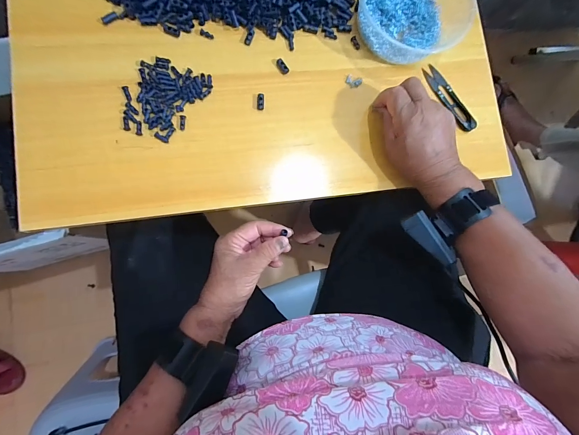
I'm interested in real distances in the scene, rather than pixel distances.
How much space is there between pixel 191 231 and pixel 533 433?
40.8cm

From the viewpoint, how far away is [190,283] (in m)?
0.421

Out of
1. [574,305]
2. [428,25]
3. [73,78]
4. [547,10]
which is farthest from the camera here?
[547,10]

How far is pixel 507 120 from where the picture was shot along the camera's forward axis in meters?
1.001

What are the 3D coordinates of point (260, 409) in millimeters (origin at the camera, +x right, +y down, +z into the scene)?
(-21, 135, 208)

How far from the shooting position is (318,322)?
1.108ft

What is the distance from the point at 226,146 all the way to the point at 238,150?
0.049 ft

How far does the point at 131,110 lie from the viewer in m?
0.343

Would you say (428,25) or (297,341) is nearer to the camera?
(297,341)

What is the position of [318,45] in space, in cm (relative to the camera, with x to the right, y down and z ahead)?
(3.7, -22.2, 38.5)

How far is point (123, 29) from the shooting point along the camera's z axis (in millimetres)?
353

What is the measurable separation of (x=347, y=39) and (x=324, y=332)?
0.368 meters

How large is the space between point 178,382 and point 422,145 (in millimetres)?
351

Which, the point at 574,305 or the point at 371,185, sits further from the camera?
the point at 371,185

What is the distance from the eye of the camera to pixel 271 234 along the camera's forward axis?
0.362 meters

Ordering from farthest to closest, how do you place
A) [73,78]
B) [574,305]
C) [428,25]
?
[428,25], [73,78], [574,305]

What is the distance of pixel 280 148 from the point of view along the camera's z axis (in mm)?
371

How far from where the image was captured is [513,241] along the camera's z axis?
29.7cm

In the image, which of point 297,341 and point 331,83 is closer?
point 297,341

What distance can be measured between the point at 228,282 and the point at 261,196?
0.109m

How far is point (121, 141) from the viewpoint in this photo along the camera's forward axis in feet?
1.114

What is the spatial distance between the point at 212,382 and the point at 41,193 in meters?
0.269

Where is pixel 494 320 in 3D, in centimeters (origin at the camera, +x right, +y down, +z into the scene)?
(21.2, 10.6, 30.8)
